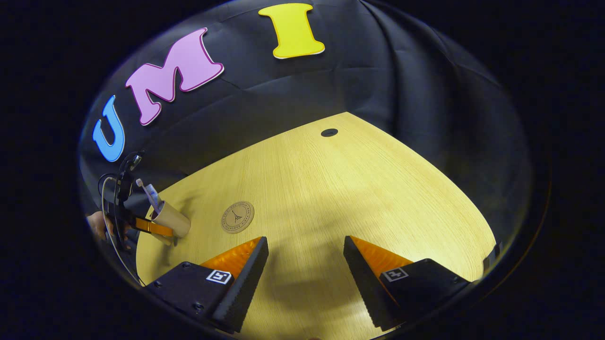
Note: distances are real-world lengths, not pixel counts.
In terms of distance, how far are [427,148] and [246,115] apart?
666 millimetres

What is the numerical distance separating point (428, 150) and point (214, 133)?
0.790 m

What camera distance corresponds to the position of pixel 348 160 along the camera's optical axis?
33.3cm

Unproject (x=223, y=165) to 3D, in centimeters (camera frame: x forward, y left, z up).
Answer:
(51.3, 29.4, 3.5)

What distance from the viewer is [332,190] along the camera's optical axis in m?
0.278

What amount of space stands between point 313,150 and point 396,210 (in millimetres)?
274

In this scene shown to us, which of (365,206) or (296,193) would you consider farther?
(296,193)

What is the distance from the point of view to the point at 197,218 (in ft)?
1.058

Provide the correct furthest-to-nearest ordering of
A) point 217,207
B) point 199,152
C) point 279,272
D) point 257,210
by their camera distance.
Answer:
point 199,152 → point 217,207 → point 257,210 → point 279,272

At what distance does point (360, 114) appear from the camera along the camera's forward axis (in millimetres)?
542

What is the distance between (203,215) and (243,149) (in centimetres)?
33.1

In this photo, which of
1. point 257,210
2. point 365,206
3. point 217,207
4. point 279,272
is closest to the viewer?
point 279,272

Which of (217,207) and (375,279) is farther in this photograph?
(217,207)

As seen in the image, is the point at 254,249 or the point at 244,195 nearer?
the point at 254,249

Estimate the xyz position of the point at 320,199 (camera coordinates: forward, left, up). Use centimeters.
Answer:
(27.0, -3.1, -5.1)

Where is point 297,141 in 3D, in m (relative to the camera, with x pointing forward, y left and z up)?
(0.472, 0.017, 0.118)

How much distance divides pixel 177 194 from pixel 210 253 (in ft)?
1.375

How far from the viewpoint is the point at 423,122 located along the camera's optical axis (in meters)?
0.382

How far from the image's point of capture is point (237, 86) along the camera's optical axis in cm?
36.6

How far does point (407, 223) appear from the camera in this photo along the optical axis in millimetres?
178

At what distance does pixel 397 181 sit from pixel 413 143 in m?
0.359

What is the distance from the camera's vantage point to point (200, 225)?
0.979 ft

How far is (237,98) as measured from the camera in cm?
39.9
